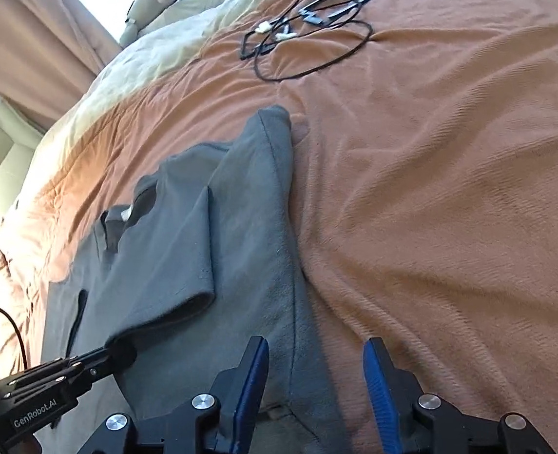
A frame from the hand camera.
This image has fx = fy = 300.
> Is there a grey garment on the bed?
Yes, a grey garment is lying on the bed.
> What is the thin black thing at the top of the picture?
A black cable
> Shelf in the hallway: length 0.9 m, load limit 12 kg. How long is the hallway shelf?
The hallway shelf is 0.9 m long.
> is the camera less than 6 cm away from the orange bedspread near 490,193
No
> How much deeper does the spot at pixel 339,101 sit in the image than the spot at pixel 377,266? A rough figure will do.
Around 9 cm
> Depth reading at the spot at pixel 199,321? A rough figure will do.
Around 17 cm
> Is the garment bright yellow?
No, it's grey.
